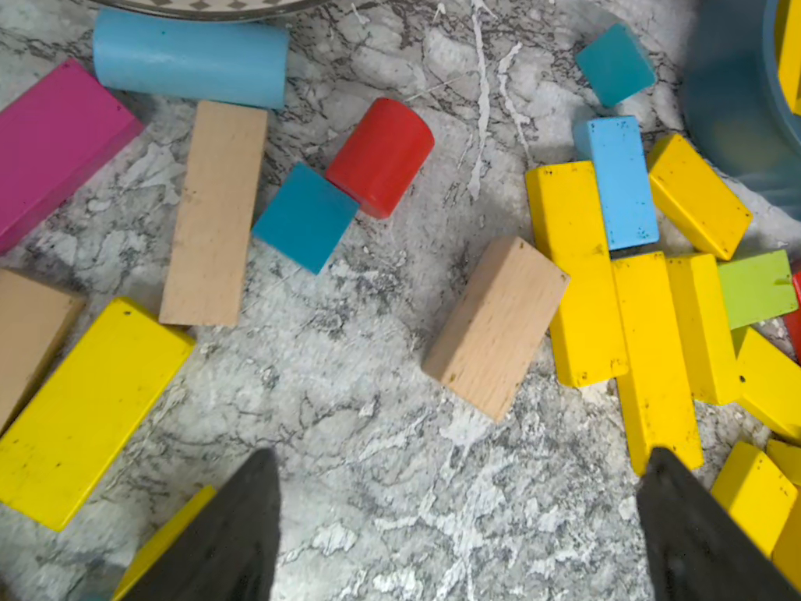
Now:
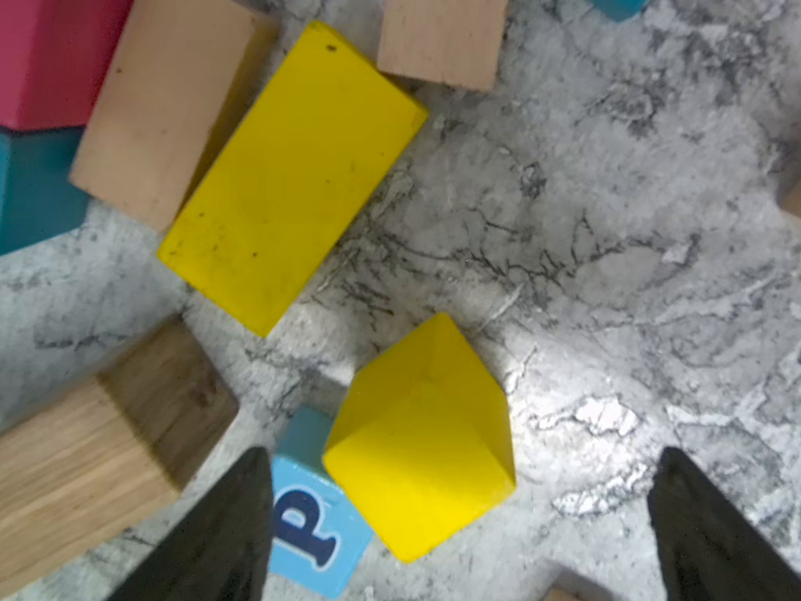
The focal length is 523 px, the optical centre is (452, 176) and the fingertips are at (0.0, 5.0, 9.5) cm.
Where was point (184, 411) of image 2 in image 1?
out of view
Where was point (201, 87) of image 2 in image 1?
[24, 350]
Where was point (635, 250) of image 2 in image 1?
[341, 412]
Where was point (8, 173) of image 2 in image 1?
out of view
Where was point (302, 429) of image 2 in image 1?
out of view
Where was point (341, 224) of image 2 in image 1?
[128, 431]
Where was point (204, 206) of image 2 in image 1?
[19, 434]
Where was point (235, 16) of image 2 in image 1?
[56, 300]
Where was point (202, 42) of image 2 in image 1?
[29, 319]
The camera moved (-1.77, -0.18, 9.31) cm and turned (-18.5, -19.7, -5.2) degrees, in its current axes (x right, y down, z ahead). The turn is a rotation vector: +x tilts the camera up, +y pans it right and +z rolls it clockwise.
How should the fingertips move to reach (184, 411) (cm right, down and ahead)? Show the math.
Same point in image 1: out of view, so can't triangulate
Estimated depth ≈ 11.8 cm
Right of the camera ≈ -6.1 cm
Down from the camera ≈ 5.0 cm
Offset = (right, down, depth) − fingertips = (-6.1, 5.0, 11.8) − (0.0, 5.0, 9.5) = (-6.1, 0.0, 2.3) cm
Between the fingers? no
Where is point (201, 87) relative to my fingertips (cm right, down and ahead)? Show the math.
Same point in image 1: (24, 350)
Lens distortion: small
Without the rotation = (24, 350) rotated by (18.5, 19.7, 5.2) degrees = (272, 136)
Parallax in x = 272 − 201 = 71 px
Pixels from centre = 272 − 452 = -180 px
Depth = (focal length × move right − pixels from centre × move ahead) / parallax = (523 × (-1.77) − (-180) × 9.31) / 71 = (-925.71 − (-1675.8)) / 71 = 750.09 / 71 = 10.6 cm
Right of the camera = (x − centre x) × depth / focal length = (201 − 452) × 10.6 / 523 = -5.1 cm
Down from the camera = (y − centre y) × depth / focal length = (87 − 176) × 10.6 / 523 = -1.8 cm
Offset = (right, down, depth) − fingertips = (-5.1, -1.8, 10.6) − (0.0, 5.0, 9.5) = (-5.1, -6.8, 1.1) cm
Between the fingers? no
